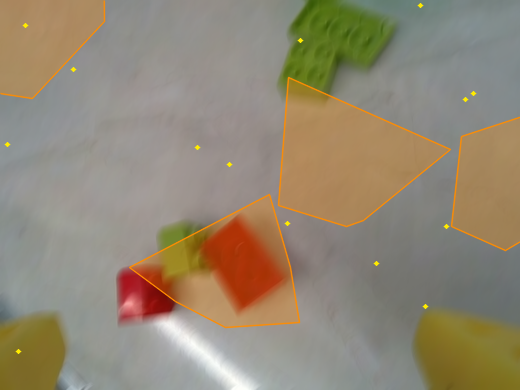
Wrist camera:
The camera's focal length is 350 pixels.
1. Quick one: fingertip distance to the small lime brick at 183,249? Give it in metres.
Looks like 0.128 m.
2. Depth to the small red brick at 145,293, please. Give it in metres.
Around 0.220 m.
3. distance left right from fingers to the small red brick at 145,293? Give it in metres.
0.057 m to the left to line up with the small red brick at 145,293.
